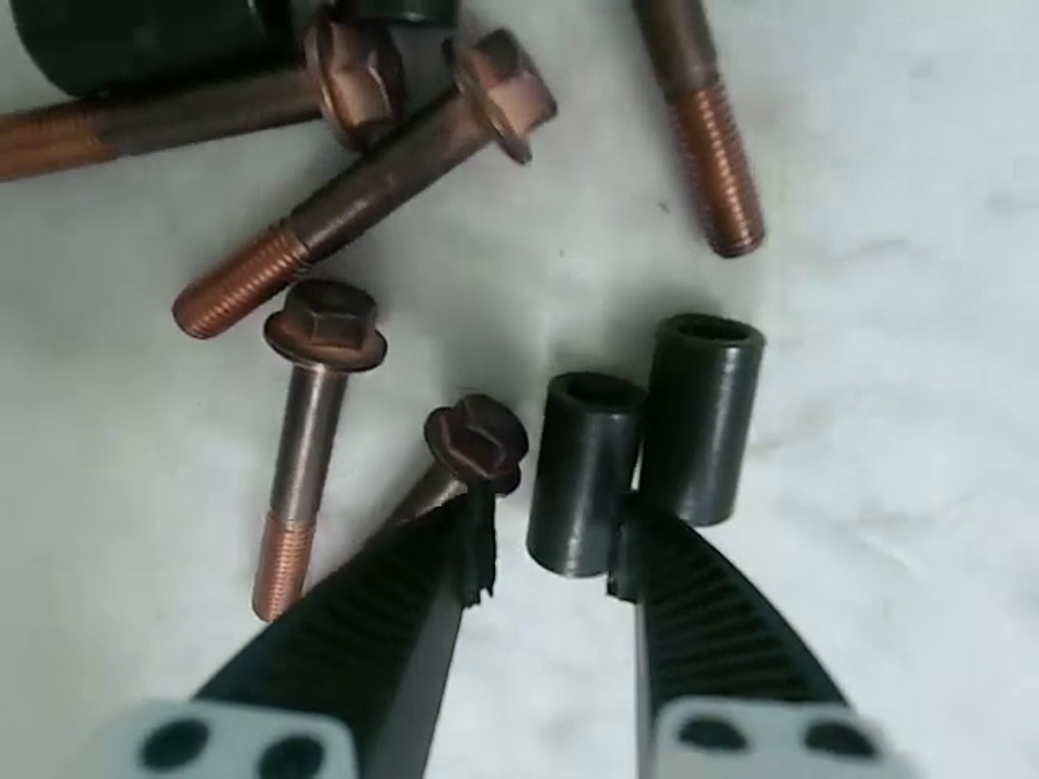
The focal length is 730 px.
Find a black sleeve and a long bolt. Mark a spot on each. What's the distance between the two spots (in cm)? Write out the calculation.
Black sleeve: pixel (132, 41), depth ≈ 10.4 cm
Long bolt: pixel (161, 122), depth ≈ 11.2 cm
Offset across the image ≈ 0.8 cm
Depth offset = 11.2 − 10.4 = 0.8 cm
Total distance = √(offset across the image² + depth offset²) = √(0.8² + 0.8²) = 1.1 cm
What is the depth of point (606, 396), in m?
0.13
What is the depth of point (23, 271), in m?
0.13
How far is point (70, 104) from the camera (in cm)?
11.5
